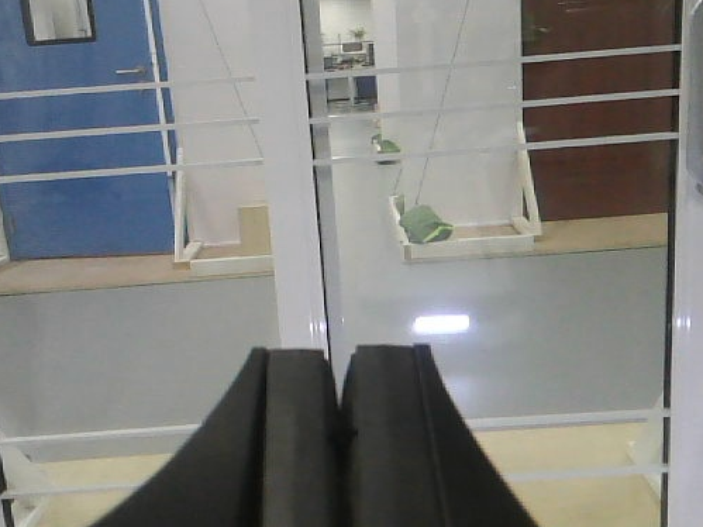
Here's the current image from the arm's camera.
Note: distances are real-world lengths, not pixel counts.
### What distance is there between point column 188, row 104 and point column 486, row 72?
Approximately 18.2 inches

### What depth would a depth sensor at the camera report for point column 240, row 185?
Approximately 43.1 inches

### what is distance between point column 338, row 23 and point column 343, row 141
Approximately 6.9 inches

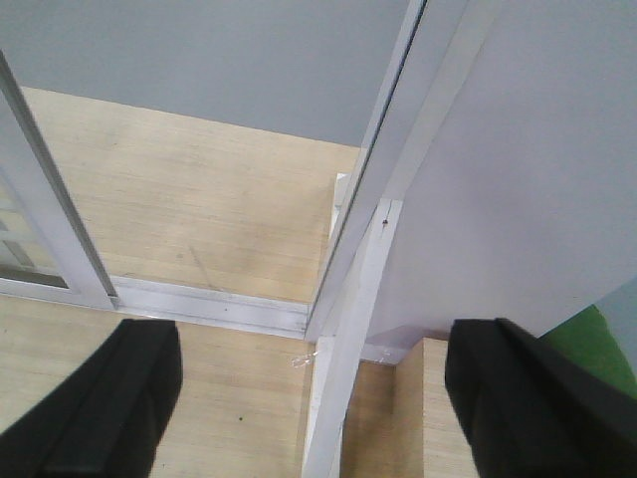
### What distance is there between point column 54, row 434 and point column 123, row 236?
Approximately 45.5 inches

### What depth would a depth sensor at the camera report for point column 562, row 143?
Approximately 21.0 inches

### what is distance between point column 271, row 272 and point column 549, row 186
Approximately 28.4 inches

